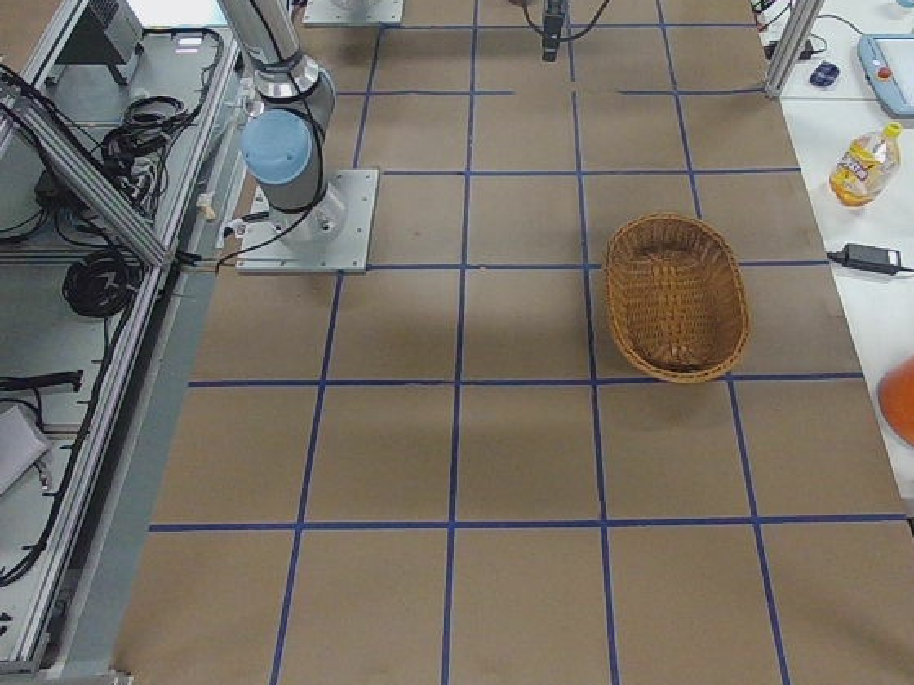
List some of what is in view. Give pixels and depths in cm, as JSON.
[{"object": "black power adapter", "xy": [882, 260], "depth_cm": 125.2}, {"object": "orange juice bottle", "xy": [867, 162], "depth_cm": 126.4}, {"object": "dark blue checkered pouch", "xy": [825, 74], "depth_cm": 152.1}]
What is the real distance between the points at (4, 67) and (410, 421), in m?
1.298
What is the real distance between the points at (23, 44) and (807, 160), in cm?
191.3
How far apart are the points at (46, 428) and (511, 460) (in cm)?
149.3
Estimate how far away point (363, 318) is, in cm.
112.8
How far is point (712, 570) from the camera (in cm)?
91.1
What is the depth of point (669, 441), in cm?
100.7
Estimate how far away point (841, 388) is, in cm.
105.2
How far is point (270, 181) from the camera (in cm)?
104.6
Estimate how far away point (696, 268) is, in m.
1.153
